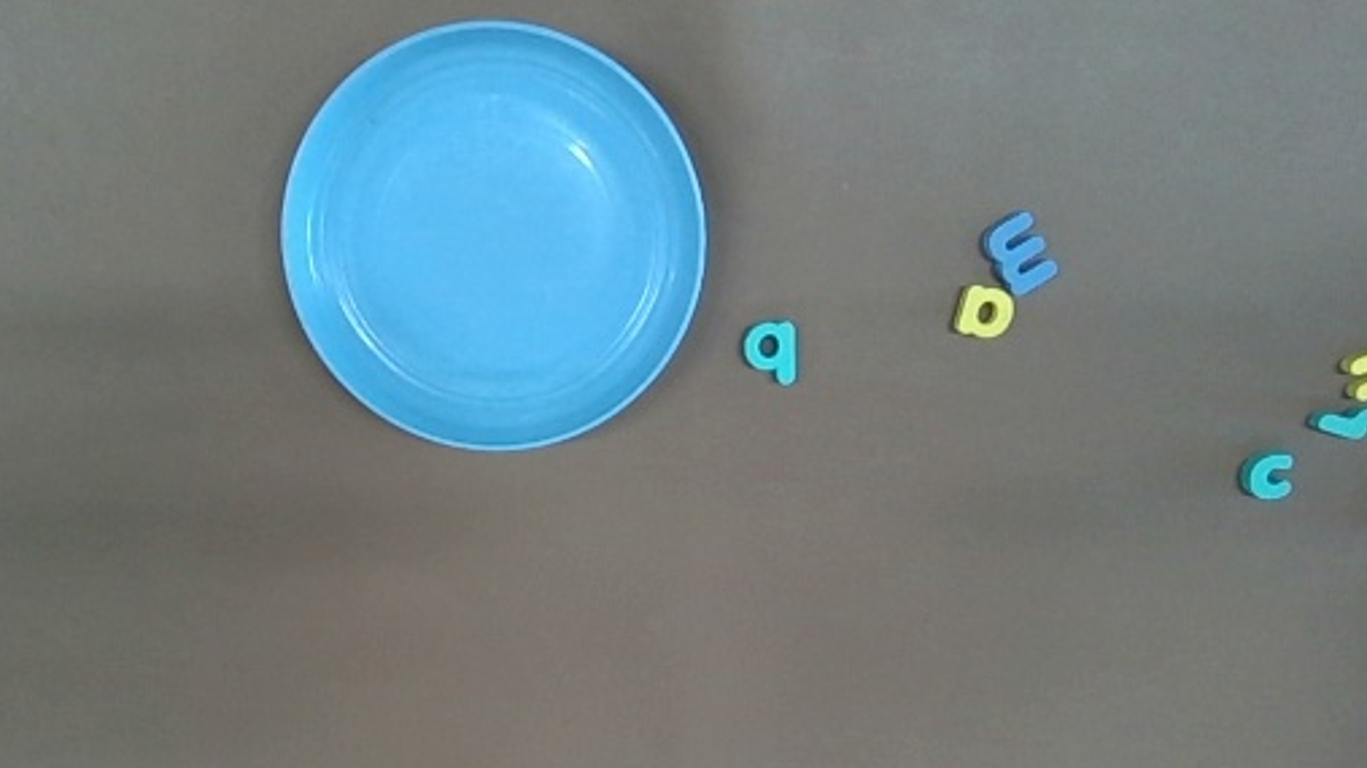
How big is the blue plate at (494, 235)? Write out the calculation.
Real span ≈ 19.7 cm
Edge pixels: (494, 22), (494, 448)
Span in the image = 448 − 22 = 426 px
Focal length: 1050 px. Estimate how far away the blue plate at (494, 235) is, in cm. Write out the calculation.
Depth = focal length × real span / span in the image = 1050 × 19.7 / 426 = 48.6 cm
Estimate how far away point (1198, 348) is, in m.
0.523
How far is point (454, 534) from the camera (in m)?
0.555
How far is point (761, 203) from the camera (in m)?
0.504
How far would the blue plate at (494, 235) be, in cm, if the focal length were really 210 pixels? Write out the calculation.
Depth = focal length × real span / span in the image = 210 × 19.7 / 426 = 9.7 cm
